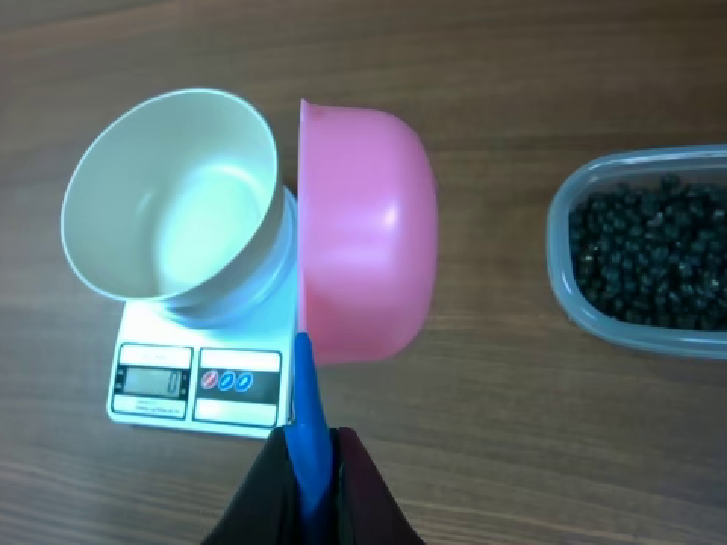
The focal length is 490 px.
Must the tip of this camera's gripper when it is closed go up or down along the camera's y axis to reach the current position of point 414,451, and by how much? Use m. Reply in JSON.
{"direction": "down", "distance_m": 0.087}

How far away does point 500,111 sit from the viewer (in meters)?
0.421

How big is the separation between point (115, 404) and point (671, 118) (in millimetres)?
481

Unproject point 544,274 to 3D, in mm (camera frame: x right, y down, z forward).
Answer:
(129, 2, 366)

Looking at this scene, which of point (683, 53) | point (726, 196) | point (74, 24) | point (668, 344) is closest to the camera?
point (668, 344)

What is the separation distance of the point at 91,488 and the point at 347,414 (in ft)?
0.704

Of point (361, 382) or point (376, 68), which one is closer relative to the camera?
point (361, 382)

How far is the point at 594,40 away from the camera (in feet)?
1.406

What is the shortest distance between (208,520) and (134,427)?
0.317ft

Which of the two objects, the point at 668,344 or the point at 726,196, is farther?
the point at 726,196

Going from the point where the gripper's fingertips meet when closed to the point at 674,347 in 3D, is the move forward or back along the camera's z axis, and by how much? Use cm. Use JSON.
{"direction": "forward", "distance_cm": 17.7}

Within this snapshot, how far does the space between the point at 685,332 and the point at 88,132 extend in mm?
553

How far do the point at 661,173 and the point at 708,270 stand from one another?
0.062 m

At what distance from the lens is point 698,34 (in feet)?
1.353

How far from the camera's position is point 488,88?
431 mm

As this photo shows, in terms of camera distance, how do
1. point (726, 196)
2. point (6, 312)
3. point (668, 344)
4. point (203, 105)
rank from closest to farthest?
point (668, 344)
point (726, 196)
point (203, 105)
point (6, 312)

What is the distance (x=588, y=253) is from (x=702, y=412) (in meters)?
0.121

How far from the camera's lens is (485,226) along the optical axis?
38.7 cm

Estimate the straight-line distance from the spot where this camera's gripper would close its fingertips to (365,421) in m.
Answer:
0.266

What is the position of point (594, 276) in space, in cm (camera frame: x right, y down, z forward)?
(13.8, 0.2, 30.9)

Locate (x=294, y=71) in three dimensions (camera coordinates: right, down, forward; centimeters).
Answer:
(-6.9, -19.8, 48.0)

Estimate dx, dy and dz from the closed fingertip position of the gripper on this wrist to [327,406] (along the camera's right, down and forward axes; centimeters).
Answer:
(-1.7, 6.4, 26.5)

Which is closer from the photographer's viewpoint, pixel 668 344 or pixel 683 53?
pixel 668 344

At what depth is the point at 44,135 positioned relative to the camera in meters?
0.519

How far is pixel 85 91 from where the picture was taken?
53.0 centimetres

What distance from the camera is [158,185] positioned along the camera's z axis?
1.293 ft

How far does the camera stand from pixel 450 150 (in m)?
0.416
